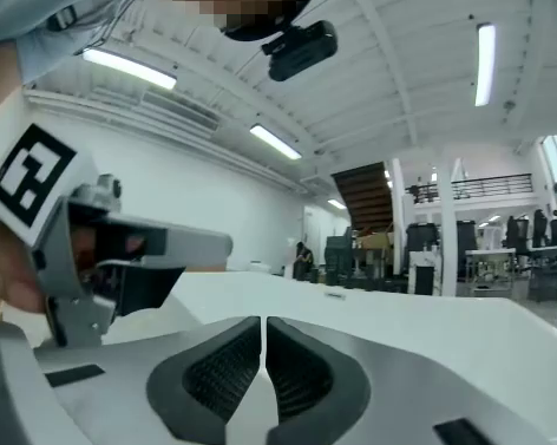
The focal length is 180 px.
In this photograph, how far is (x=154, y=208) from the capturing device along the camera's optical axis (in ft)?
8.529

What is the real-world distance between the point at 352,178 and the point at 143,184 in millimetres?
4429

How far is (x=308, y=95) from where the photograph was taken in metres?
2.271

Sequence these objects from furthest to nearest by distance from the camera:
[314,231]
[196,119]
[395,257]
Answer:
1. [314,231]
2. [395,257]
3. [196,119]

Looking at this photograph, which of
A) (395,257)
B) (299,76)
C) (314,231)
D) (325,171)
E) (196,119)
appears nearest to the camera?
(299,76)

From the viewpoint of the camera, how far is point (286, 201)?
5.015 meters

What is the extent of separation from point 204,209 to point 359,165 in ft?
10.974

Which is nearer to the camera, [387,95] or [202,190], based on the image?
[387,95]

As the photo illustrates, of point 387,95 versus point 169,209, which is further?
point 169,209

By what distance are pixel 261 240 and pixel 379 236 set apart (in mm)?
2559

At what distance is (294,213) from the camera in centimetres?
521.8

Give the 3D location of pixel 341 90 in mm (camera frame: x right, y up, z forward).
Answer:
(895, 1829, 2129)

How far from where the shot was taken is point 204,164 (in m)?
3.343

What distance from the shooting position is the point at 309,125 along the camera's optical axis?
2.955 metres

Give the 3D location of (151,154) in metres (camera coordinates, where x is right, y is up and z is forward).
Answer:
(-2.182, 1.220, 2.592)

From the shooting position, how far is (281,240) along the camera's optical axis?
4760mm

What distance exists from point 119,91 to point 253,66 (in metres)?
2.049

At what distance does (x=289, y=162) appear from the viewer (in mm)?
4179

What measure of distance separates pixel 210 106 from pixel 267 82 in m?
0.991

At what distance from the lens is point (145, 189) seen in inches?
99.08

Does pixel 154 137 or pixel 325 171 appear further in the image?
pixel 325 171

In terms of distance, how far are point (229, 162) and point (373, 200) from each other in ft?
11.976

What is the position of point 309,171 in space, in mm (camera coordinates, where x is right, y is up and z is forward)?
(810, 1305, 4526)
